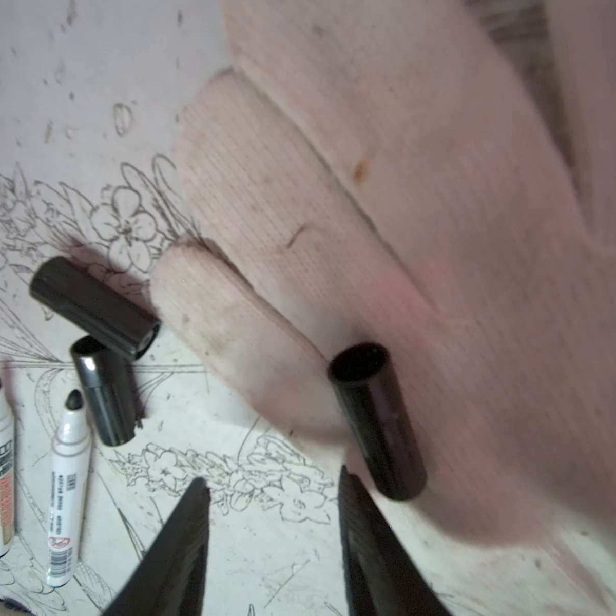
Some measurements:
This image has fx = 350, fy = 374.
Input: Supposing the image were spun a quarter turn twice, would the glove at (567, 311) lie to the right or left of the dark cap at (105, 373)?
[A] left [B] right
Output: A
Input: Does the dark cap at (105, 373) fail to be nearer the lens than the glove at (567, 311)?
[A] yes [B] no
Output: A
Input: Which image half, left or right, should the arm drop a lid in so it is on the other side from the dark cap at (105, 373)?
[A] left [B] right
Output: B
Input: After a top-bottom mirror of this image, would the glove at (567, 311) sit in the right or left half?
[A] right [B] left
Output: A
